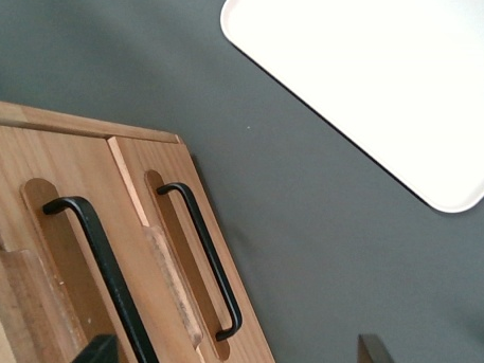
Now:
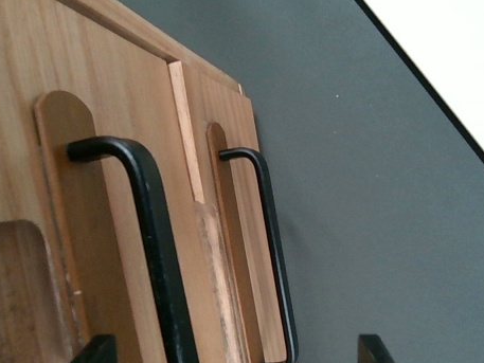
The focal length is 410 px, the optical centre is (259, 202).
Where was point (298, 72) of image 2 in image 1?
[216, 116]
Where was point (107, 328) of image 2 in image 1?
[82, 302]
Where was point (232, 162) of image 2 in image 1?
[169, 194]
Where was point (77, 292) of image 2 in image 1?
[61, 283]
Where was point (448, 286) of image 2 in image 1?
[361, 250]
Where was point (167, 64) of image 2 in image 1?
[106, 140]
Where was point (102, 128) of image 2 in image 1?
[63, 193]
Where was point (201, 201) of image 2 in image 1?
[147, 225]
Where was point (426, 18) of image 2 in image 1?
[295, 58]
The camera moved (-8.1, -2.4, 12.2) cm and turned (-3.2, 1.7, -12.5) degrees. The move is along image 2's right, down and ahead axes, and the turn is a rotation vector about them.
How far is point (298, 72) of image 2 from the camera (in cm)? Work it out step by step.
Same point in image 1: (216, 116)
Lens distortion: small
With the camera's turn undone = (216, 116) rotated by (3.2, -1.7, 12.5) degrees = (226, 83)
Disparity in x = 226 - 298 = -72 px
Pixels from centre = 226 - 259 = -33 px
Depth = (focal length · move right - pixels from centre · move ahead) / disparity = (410 · (-8.1) - (-33) · 12.2) / (-72) = (-3321 - (-402.6)) / (-72) = -2918.4 / (-72) = 40.5 cm
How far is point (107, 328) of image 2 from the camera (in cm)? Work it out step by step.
Same point in image 1: (82, 302)
Lens distortion: small
With the camera's turn undone = (82, 302) rotated by (3.2, -1.7, 12.5) degrees = (54, 237)
Disparity in y = 237 - 328 = -91 px
Pixels from centre = 237 - 202 = 35 px
Depth = (focal length · move down - pixels from centre · move ahead) / disparity = (410 · (-2.4) - 35 · 12.2) / (-91) = (-984 - 427) / (-91) = -1411 / (-91) = 15.5 cm
